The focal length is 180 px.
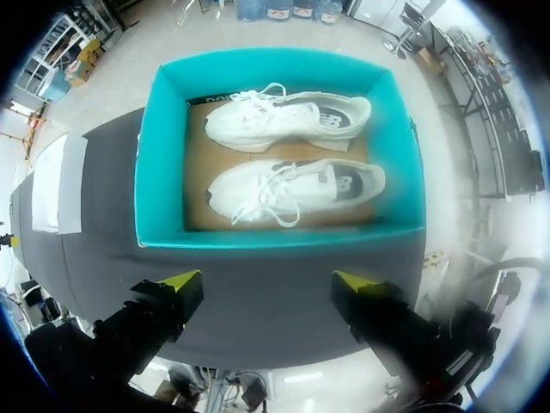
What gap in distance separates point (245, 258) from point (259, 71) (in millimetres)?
349

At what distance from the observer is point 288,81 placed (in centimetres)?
27.9

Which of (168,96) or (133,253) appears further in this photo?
(133,253)

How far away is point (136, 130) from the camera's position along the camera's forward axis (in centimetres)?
33.3

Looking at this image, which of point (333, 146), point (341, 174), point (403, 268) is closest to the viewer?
point (341, 174)

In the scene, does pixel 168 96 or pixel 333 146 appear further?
pixel 333 146

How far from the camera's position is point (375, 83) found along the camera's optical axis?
24.5 centimetres

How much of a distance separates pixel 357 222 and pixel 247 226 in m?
0.22

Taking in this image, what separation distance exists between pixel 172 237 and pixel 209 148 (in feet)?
0.62

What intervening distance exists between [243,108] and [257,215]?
175mm

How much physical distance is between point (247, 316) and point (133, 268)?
29.4 cm

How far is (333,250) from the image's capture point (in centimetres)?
35.0

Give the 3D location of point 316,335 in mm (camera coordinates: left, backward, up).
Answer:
(-114, -350, -304)

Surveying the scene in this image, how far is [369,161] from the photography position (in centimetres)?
33.8

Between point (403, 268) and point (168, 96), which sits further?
point (403, 268)

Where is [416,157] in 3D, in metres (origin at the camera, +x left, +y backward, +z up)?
(-0.224, -0.201, 0.078)

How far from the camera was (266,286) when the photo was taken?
345 millimetres

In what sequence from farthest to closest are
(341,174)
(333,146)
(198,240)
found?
(333,146) → (341,174) → (198,240)

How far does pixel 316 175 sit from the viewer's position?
0.24m

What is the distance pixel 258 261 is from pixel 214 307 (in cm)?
14.7

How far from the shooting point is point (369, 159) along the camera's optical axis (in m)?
0.34

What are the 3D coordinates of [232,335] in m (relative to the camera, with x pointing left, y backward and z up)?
(0.086, -0.341, -0.292)

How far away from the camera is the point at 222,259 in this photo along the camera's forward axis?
0.34 metres
